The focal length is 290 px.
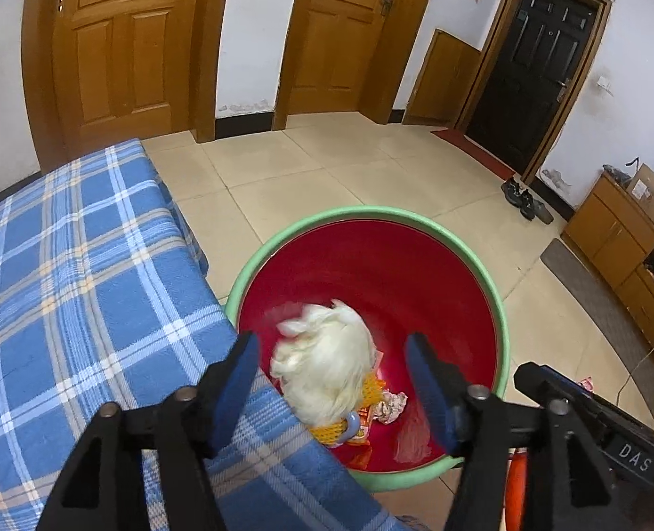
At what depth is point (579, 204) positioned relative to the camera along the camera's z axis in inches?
62.75

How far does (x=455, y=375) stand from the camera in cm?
8.3

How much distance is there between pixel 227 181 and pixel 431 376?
4.064 ft

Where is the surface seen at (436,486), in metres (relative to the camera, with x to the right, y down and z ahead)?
(0.245, 0.507, 0.481)

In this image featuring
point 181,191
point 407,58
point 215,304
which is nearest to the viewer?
point 215,304

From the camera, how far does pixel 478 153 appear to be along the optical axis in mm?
2084

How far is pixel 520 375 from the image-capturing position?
131mm

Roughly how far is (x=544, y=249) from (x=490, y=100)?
1.593 m

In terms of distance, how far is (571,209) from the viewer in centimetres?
165.9

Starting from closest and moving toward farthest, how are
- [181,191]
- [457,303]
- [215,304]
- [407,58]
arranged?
[215,304]
[457,303]
[181,191]
[407,58]

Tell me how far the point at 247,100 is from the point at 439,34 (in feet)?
4.963

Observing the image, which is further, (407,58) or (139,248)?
(407,58)

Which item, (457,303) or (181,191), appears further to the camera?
(181,191)

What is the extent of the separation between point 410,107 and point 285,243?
2.270 meters

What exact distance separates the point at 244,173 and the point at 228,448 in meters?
1.248

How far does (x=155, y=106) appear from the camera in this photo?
1.180 metres

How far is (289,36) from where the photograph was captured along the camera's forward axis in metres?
1.140

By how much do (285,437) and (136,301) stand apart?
121mm

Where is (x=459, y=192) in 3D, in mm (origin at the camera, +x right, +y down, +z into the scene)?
(765, -423, 1508)

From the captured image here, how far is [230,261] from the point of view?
892 mm

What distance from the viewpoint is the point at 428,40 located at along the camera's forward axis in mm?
1545

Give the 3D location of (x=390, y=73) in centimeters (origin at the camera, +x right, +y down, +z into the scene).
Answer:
(44.7, -138.3, 170.9)
